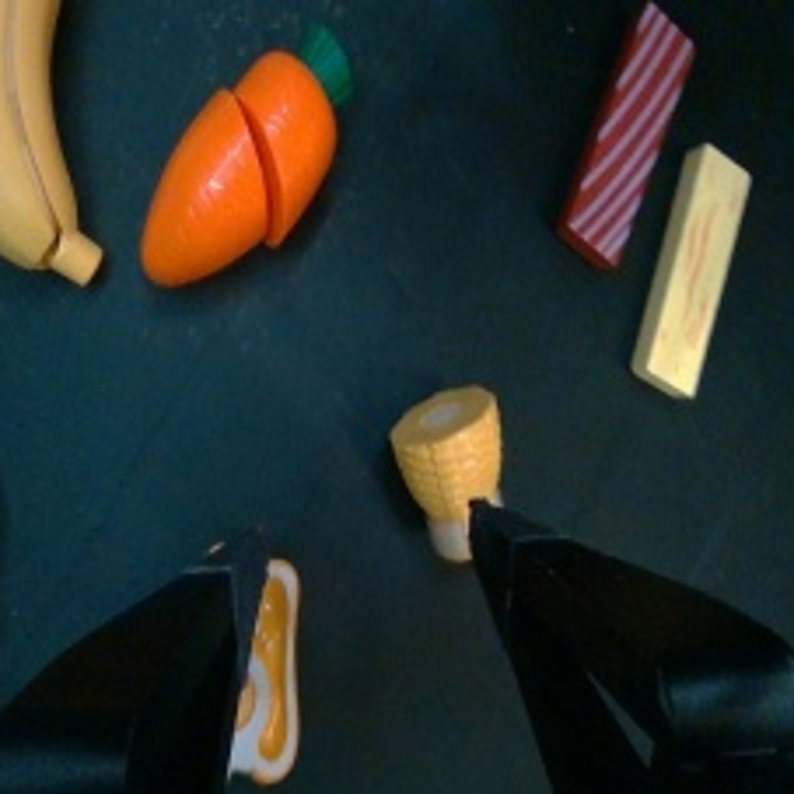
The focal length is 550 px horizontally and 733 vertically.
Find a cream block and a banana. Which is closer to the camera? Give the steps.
Cream block: pixel (690, 271), depth: about 23.1 cm
Banana: pixel (1, 141), depth: about 16.0 cm
Compare the depths: 16.0 < 23.1
Closer: banana
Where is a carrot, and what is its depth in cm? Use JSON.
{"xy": [243, 176], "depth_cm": 17.0}
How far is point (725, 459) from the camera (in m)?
0.253
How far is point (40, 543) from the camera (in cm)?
19.7
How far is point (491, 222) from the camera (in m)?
0.219
